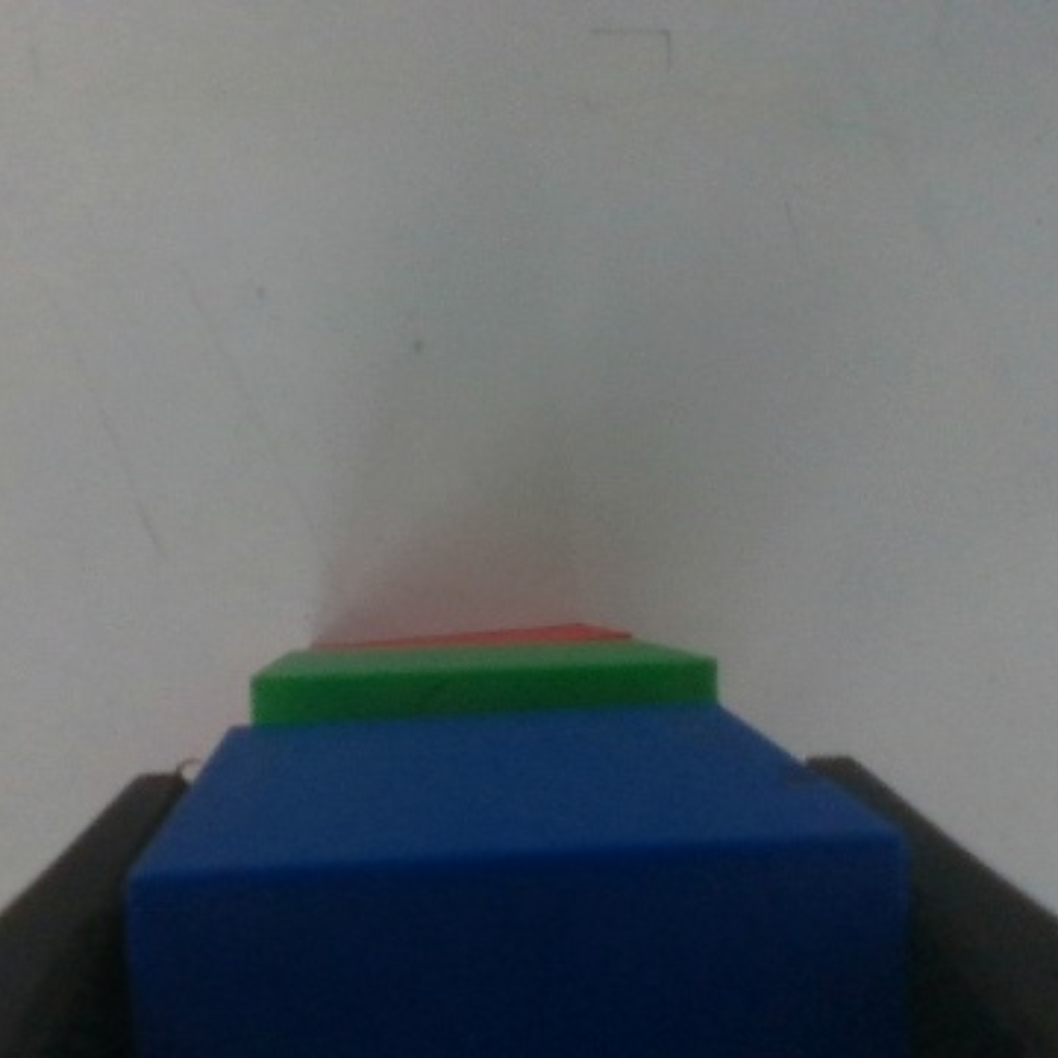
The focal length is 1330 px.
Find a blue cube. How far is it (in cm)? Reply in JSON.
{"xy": [571, 880], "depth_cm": 11.3}
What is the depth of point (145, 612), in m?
0.233
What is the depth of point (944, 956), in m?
0.085
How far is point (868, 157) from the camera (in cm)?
24.5
